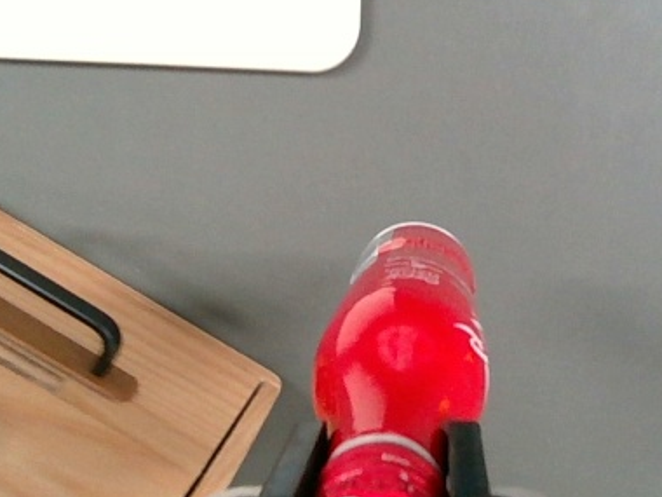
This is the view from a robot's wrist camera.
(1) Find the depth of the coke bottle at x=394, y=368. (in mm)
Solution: about 163 millimeters
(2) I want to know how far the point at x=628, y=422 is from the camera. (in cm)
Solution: about 52.6 centimeters
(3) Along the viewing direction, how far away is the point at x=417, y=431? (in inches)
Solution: about 5.8 inches
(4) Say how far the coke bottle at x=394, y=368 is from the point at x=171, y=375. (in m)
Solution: about 0.328 meters
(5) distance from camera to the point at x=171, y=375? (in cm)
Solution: about 46.4 centimeters
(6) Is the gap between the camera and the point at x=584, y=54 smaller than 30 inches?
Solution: yes
